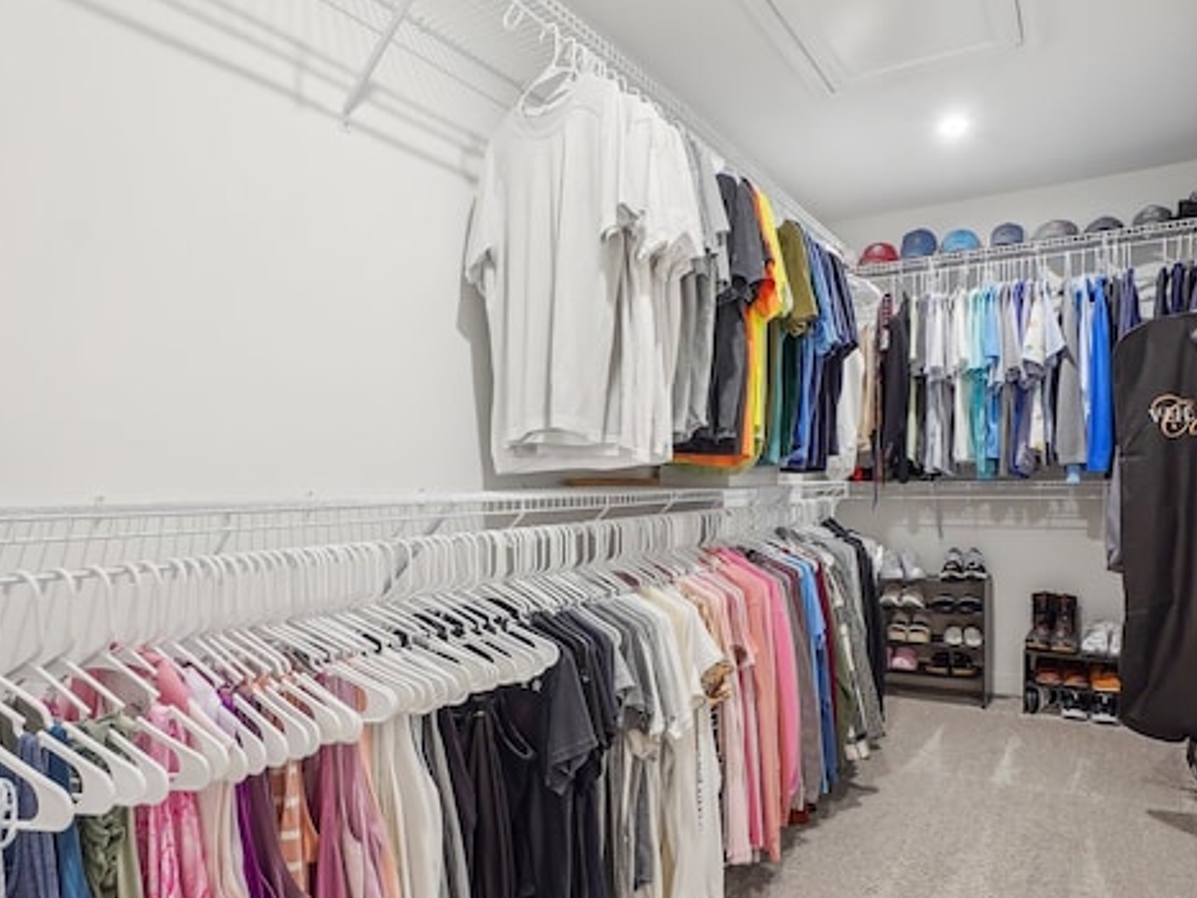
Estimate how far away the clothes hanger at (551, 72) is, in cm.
264.1
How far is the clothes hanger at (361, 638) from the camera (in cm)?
134.9
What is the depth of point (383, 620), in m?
1.392
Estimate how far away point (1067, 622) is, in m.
4.195
